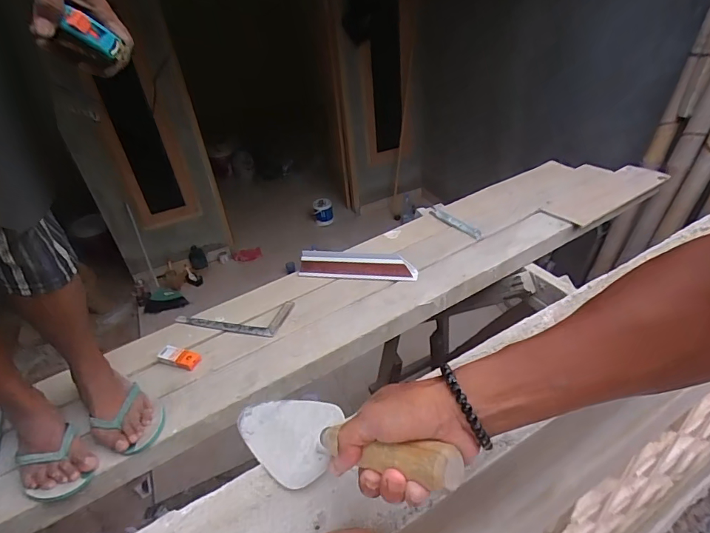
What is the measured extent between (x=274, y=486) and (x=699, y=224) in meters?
0.728

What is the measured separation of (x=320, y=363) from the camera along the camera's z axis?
970 mm

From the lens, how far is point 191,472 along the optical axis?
2.123 meters

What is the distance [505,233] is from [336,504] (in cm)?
102.5

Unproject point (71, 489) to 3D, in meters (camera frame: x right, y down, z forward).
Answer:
(-0.495, 0.389, 0.760)

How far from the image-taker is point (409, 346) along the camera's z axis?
210.6 cm

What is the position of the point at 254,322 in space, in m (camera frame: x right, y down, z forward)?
(-0.255, 0.141, 1.098)

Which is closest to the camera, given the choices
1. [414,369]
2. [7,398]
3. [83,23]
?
[83,23]

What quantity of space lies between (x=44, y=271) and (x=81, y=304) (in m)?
0.119

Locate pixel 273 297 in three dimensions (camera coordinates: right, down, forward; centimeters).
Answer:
(-22.0, 8.5, 117.4)

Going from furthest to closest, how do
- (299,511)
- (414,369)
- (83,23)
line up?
(414,369) > (83,23) > (299,511)

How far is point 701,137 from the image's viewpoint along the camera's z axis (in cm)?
156.3

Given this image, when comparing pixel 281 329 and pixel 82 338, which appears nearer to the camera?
pixel 82 338

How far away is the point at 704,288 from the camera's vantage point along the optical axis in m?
0.292

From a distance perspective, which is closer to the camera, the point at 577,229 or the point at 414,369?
the point at 577,229

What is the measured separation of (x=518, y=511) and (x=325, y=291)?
2.283 feet

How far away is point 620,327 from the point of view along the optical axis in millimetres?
301

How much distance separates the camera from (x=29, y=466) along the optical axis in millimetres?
779

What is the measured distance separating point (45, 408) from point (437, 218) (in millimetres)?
1106

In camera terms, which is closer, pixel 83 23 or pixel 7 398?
pixel 83 23

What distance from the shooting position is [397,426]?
1.035 feet

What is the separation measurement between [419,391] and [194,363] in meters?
0.783

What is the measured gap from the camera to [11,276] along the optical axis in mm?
689
